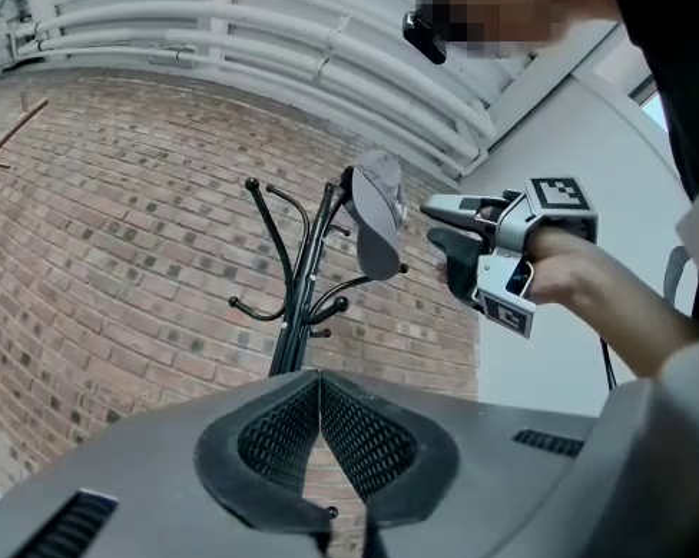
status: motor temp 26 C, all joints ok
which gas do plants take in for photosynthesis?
Plants take in carbon dioxide for photosynthesis.
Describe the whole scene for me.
A black coat rack with curved hooks stands in front of a brick wall, with a grey cap hanging on it. To the right, a person's arm reaches in with a hand-held gripper that carries black-and-white square markers. White pipes run along the top, and the camera's own gripper jaws fill the bottom of the view.
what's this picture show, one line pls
A wrist-style camera view of a grey cap on a black coat rack by a brick wall, with a second marker-tagged gripper reaching in from the right.
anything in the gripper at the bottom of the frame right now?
No, the jaws at the bottom don't appear to be holding anything.
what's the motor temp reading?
The motor temperature is 26 C.
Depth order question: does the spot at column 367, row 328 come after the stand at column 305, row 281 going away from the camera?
Yes.
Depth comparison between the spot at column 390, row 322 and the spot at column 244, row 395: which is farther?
The spot at column 390, row 322.
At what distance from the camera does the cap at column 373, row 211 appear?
27.1 cm.
